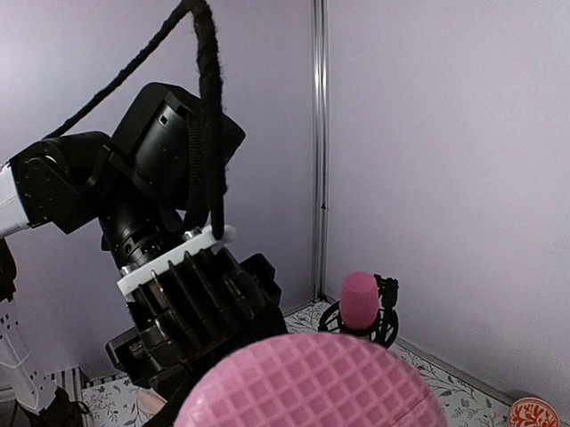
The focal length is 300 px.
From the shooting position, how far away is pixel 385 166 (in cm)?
67.0

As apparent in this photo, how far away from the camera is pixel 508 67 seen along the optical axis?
0.391m

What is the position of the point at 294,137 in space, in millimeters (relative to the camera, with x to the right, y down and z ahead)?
(22, -193, 773)

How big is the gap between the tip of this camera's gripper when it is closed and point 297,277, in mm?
816

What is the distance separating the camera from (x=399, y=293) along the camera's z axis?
694mm

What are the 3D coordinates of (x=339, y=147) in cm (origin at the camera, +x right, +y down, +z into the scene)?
(14.1, -17.0, 77.8)

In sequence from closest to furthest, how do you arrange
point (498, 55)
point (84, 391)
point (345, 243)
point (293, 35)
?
1. point (498, 55)
2. point (84, 391)
3. point (293, 35)
4. point (345, 243)

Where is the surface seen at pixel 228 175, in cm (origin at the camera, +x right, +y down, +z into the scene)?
(-13.2, -8.3, 68.8)

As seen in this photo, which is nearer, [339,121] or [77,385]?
[77,385]

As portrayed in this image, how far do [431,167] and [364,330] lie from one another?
402mm

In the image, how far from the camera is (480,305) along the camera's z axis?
516 millimetres

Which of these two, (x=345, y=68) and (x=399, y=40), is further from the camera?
(x=345, y=68)

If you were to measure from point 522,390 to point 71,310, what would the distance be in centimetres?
98.9

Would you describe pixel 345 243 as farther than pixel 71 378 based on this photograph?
Yes

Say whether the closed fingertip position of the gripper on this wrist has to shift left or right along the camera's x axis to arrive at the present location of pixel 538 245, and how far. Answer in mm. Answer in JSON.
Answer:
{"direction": "right", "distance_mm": 446}

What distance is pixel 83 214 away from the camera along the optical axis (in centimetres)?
17.2

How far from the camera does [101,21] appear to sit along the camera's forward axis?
17.09 inches

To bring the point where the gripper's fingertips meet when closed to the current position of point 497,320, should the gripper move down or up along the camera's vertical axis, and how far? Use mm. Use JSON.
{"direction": "down", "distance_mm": 168}

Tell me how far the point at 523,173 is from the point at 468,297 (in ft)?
0.912

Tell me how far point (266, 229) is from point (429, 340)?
50.3 centimetres

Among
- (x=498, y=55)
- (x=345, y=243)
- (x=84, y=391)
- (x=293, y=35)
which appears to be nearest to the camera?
(x=498, y=55)

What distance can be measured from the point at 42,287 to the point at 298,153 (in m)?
0.702

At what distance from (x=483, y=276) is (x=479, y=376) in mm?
249

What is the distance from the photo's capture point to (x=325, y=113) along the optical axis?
78.4 centimetres

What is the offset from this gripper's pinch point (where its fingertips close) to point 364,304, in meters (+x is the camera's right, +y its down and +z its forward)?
(0.081, 0.045, 0.209)

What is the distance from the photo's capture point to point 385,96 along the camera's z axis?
629 mm

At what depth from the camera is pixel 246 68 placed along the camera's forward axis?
646 mm
